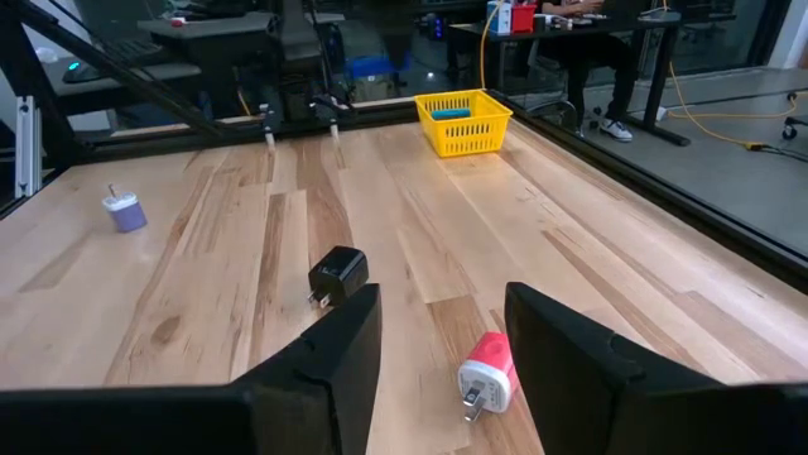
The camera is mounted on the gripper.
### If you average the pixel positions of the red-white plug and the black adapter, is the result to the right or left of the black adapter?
right

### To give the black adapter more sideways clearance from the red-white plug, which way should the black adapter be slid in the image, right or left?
left

